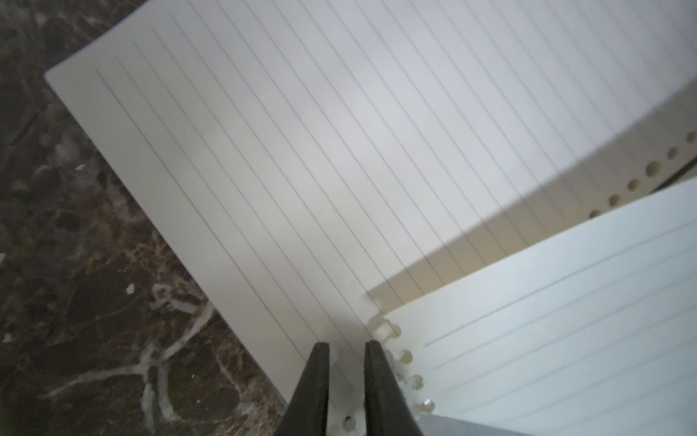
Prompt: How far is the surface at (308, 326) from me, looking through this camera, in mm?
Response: roughly 98 mm

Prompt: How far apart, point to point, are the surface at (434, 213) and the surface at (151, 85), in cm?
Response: roughly 11.9 cm

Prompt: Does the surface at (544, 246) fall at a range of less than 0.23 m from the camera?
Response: yes

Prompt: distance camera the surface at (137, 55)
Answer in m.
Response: roughly 0.094 m

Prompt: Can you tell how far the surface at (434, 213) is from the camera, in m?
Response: roughly 0.095 m

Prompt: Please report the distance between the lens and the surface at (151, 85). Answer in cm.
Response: roughly 9.5 cm

